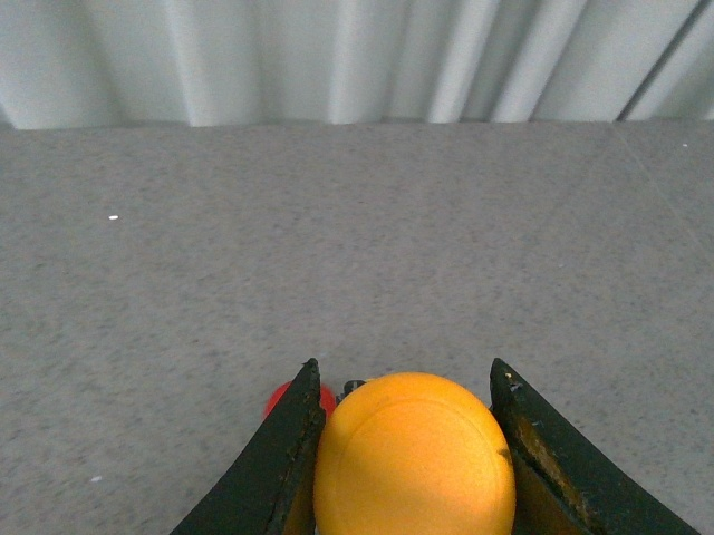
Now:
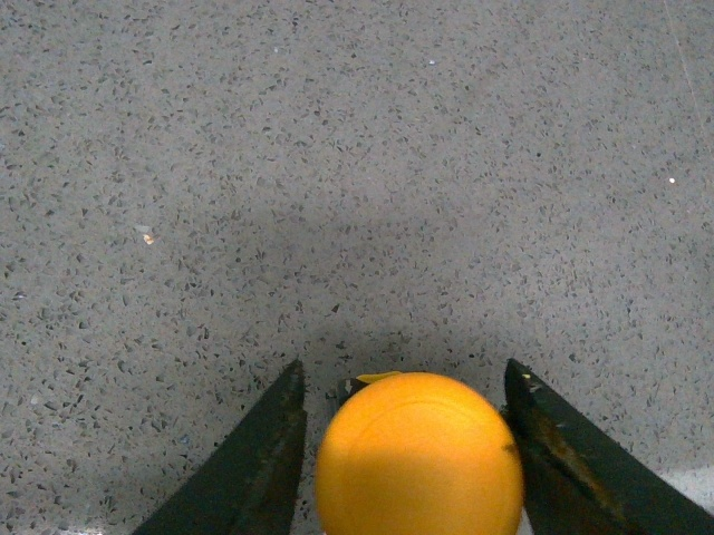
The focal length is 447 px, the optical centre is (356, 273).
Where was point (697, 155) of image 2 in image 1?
out of view
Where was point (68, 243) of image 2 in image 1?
hidden
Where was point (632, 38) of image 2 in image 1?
[655, 225]
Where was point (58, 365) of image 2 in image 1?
hidden
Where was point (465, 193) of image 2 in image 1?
[602, 334]
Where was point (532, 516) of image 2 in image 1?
on the gripper
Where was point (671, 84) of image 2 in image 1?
[687, 246]
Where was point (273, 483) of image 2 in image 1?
on the gripper
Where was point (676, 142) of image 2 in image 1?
[703, 280]
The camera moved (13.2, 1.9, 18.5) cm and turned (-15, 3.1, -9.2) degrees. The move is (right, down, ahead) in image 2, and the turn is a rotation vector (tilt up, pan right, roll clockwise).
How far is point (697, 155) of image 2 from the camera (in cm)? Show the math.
In image 1: out of view, so can't triangulate
Depth by eye ≈ 23.8 cm
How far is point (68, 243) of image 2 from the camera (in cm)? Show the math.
In image 1: hidden, so can't triangulate
Depth by eye ≈ 15.0 cm
